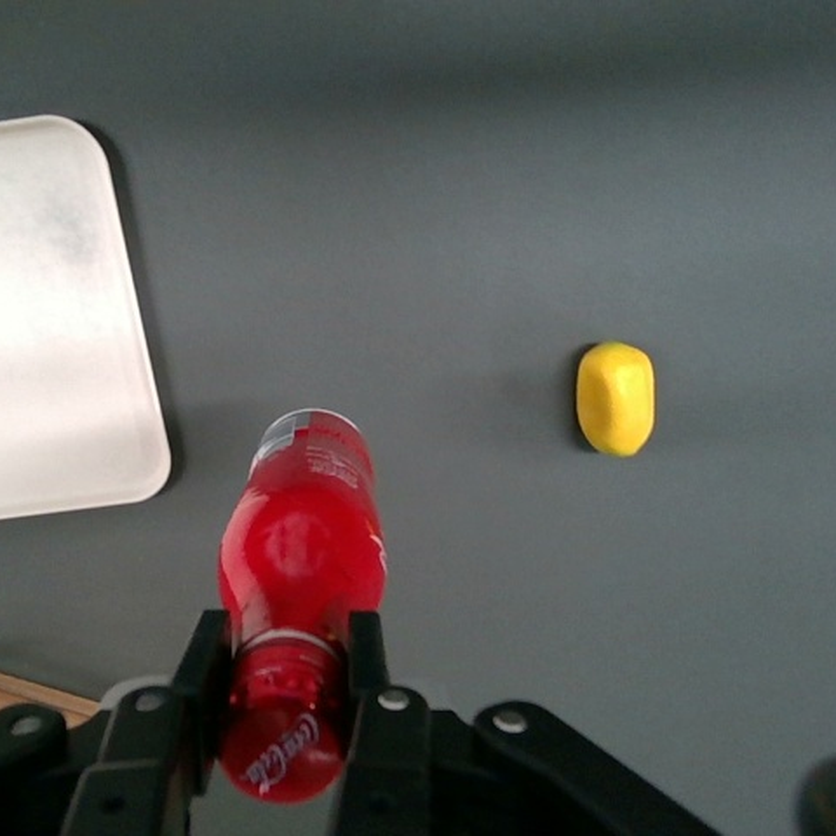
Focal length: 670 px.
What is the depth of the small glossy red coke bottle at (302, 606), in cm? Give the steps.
True size ~ 4.1 cm
Edge pixels: (223, 606), (378, 606)
Size in pixels = 378 - 223 = 155 px
Depth = focal length * true size / size in pixels = 670 * 4.1 / 155 = 17.7 cm
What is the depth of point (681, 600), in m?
0.548
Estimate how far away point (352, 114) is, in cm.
42.7
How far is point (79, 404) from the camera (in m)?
0.482
